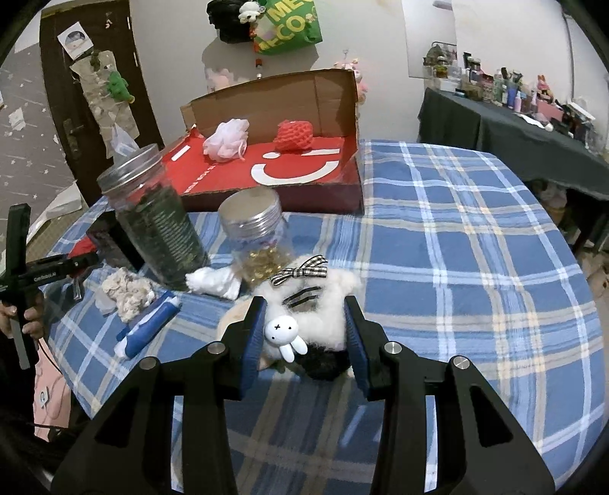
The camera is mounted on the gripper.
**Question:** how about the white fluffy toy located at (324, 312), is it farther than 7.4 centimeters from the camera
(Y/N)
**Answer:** Y

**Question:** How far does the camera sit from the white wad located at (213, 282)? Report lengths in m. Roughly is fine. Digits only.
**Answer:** 0.17

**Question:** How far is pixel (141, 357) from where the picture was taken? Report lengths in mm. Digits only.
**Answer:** 147

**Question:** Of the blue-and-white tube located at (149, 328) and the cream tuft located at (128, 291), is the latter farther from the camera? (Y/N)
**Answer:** Y

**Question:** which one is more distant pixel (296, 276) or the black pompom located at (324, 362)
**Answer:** pixel (296, 276)

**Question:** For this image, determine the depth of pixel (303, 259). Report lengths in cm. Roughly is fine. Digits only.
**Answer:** 14

